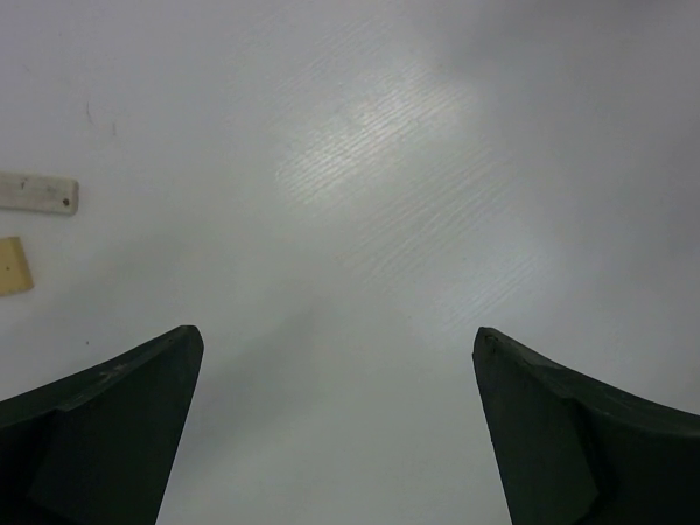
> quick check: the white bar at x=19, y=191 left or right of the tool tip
left
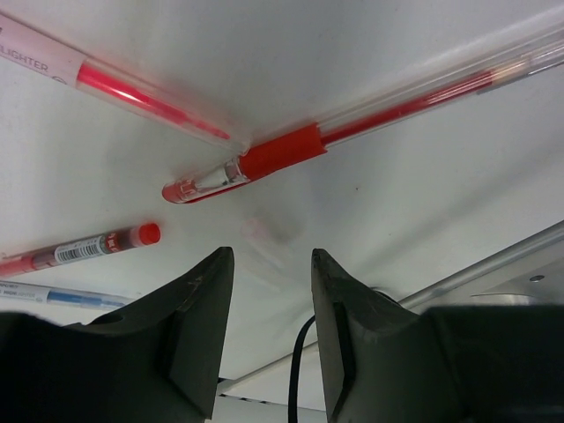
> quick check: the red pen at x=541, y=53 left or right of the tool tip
right
